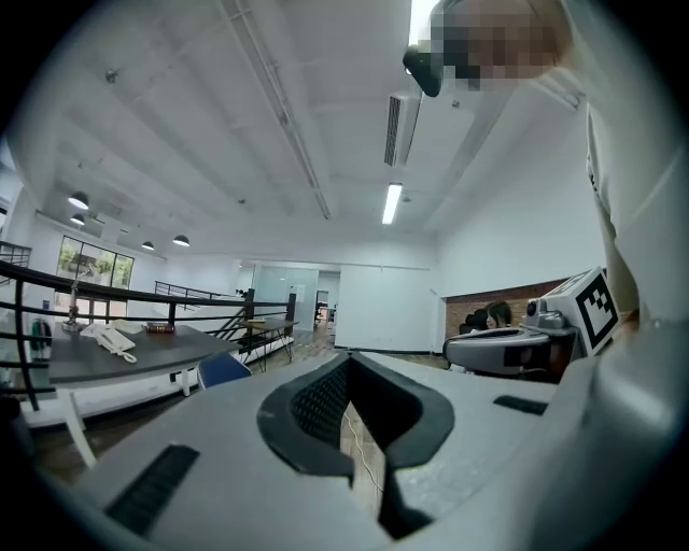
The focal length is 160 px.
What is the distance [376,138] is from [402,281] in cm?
318.7

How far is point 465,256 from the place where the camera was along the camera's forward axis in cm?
275.9

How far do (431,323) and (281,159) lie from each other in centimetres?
497.6

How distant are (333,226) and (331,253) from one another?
795 millimetres

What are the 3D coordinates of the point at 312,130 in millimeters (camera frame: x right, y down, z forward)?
(-499, -2131, 1914)

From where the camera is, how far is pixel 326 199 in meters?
3.603

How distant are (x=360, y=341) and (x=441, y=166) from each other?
3893 millimetres

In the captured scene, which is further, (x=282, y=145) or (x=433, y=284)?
(x=433, y=284)

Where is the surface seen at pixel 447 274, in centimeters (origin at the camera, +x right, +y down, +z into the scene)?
(236.4, 1.3, 345.7)

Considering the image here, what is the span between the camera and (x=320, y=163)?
2.564 metres

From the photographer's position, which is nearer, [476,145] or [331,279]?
[476,145]

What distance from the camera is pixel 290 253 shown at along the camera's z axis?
4451 millimetres

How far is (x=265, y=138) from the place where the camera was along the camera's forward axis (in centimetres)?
210.0

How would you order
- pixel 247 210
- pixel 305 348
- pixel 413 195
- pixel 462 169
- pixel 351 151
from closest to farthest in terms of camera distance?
pixel 462 169 < pixel 351 151 < pixel 413 195 < pixel 305 348 < pixel 247 210

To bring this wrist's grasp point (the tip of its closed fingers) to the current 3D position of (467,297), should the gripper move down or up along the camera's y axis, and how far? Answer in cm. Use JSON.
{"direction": "down", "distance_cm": 41.1}

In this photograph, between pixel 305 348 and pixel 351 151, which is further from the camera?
pixel 305 348

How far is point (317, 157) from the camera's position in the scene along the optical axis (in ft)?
7.949

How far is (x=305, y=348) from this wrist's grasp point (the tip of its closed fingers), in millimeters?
4089

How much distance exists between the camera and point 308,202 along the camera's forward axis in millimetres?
3998

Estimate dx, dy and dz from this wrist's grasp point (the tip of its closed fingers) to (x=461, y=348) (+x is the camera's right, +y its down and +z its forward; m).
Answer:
(0.115, 0.026, 0.034)

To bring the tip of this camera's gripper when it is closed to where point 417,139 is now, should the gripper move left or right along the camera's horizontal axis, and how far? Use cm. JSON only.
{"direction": "right", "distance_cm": 77.7}

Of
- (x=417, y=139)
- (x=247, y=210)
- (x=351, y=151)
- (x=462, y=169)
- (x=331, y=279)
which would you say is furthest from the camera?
(x=331, y=279)

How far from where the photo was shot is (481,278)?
2.251 metres

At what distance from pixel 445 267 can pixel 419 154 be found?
9.203ft

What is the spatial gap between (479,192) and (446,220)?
1.282 m

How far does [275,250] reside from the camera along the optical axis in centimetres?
452.2

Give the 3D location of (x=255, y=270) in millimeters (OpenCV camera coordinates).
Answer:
(-3760, -155, 6215)
